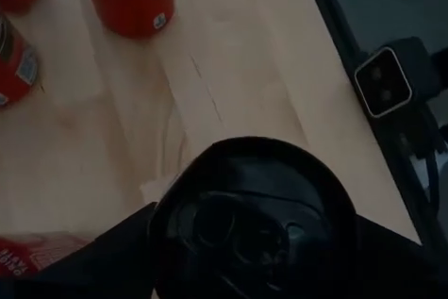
### As seen in the picture, which way should the gripper move horizontally to close the gap between itself and the red-and-silver can at x=1, y=256?
A. right
B. left
B. left

### Gripper should back off from the red-and-silver can at x=1, y=256. Down or up in the image?
A. down
B. up
B. up

